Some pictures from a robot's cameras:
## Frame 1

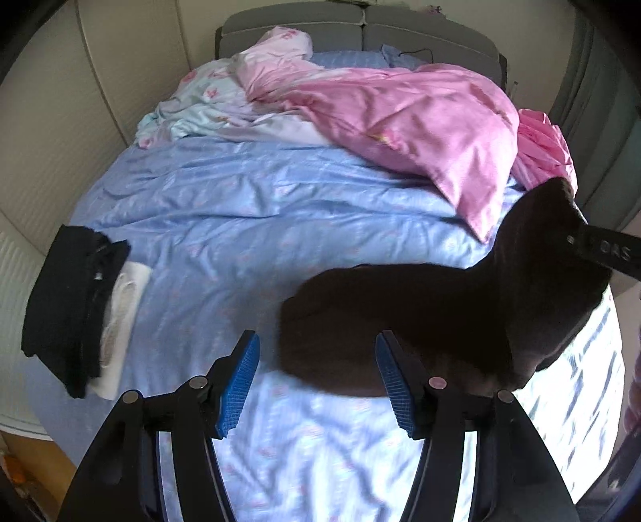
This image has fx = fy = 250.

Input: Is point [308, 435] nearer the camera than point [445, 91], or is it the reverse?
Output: point [308, 435]
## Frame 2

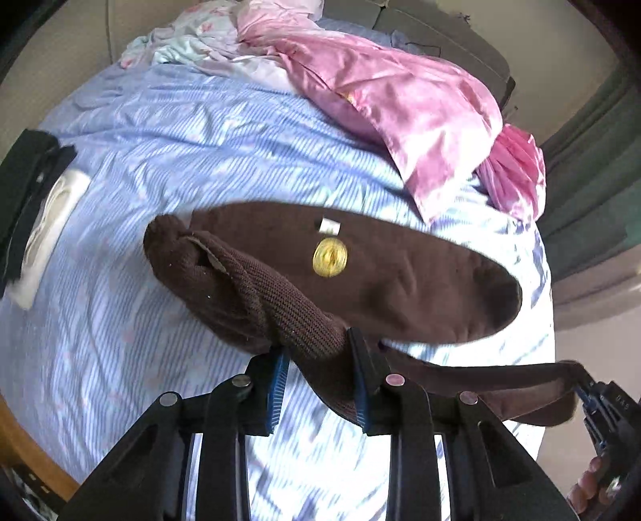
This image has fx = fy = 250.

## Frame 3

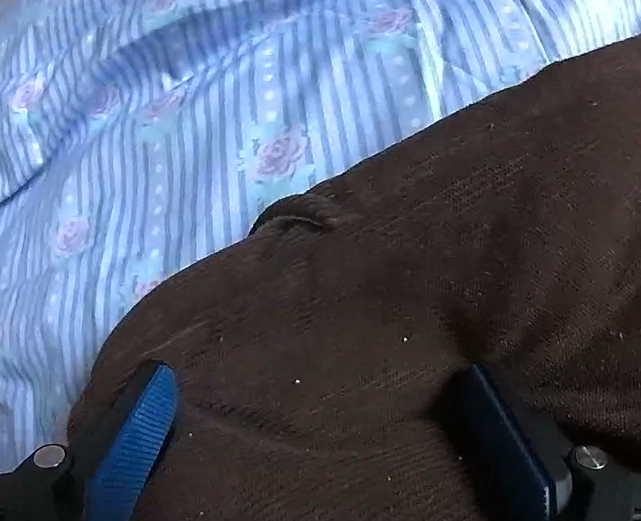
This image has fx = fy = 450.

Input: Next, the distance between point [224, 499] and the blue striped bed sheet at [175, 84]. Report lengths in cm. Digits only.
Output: 17.5
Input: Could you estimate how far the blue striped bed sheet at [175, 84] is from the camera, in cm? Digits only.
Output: 18.7
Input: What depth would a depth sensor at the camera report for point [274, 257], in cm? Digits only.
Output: 12.0
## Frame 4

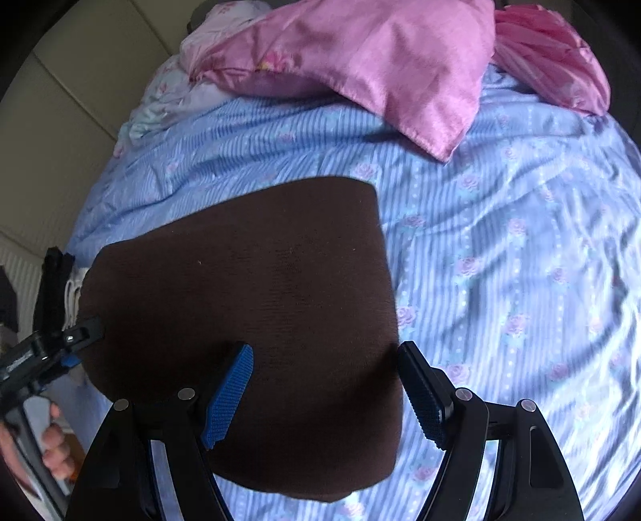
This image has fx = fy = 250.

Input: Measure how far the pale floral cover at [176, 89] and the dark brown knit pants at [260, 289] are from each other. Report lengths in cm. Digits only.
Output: 76.3
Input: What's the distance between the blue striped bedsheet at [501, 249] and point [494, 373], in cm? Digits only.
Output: 10.0
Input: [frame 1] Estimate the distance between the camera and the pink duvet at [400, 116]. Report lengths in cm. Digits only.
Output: 35.7
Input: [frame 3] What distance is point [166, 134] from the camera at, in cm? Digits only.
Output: 17.0
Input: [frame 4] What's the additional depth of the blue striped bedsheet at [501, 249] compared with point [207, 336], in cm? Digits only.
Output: 5.2
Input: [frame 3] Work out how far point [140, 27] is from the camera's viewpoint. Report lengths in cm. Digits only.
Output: 17.5
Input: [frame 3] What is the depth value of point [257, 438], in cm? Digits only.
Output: 9.8
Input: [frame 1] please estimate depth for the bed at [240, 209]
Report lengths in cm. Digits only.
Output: 39.1
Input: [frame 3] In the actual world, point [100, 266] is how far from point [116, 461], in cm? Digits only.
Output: 10.5
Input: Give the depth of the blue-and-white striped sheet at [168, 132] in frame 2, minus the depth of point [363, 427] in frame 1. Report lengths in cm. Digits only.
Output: 6.5
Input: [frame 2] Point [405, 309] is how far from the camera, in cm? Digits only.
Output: 31.9
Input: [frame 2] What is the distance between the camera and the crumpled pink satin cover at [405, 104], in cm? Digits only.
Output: 34.1
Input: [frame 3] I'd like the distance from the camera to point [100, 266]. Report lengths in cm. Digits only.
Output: 16.1
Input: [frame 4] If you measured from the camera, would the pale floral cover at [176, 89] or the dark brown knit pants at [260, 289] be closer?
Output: dark brown knit pants
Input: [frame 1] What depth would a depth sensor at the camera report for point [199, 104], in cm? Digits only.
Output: 58.7
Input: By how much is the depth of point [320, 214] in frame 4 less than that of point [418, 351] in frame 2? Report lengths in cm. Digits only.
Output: 19.4
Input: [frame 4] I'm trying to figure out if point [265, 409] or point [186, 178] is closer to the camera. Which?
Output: point [265, 409]
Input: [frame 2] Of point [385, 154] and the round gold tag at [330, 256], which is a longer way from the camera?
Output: point [385, 154]
